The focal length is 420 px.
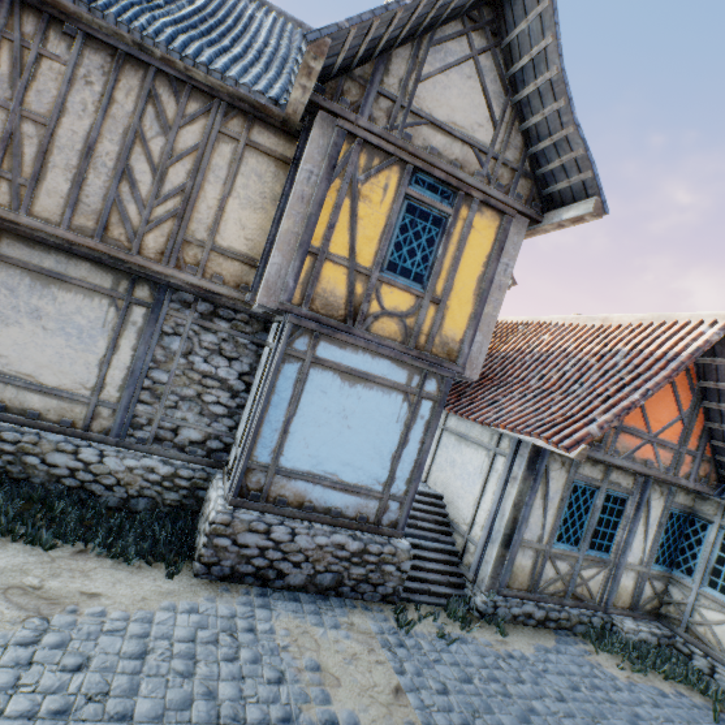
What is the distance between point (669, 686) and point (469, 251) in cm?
823

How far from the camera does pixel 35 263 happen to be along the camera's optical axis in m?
6.30

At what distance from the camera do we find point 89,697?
356cm

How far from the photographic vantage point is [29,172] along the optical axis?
5.70m

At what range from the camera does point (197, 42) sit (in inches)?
254

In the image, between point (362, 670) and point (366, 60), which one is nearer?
point (362, 670)

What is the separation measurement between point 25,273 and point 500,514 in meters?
9.01

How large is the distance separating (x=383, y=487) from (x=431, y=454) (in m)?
3.63

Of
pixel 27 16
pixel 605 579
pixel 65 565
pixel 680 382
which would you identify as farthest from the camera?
pixel 605 579

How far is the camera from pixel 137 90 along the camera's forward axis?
6083 mm

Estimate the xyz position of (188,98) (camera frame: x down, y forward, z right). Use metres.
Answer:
(-4.05, 6.30, -2.69)

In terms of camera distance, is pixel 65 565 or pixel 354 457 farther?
pixel 354 457

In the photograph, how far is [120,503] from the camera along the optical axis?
6.81 metres

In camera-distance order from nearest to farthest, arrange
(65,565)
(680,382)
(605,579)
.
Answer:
(65,565), (680,382), (605,579)

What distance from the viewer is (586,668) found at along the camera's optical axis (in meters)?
7.03

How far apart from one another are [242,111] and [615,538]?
412 inches

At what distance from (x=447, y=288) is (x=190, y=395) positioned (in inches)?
190

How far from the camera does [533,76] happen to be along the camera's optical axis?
672 centimetres

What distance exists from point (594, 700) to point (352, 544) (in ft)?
13.4

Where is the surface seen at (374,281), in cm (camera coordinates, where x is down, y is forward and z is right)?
(-128, 663, 17)

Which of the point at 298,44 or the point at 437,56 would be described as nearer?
the point at 437,56

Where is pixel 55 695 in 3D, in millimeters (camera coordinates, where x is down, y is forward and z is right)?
(2897, 3464, -2673)

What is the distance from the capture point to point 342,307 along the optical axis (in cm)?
654
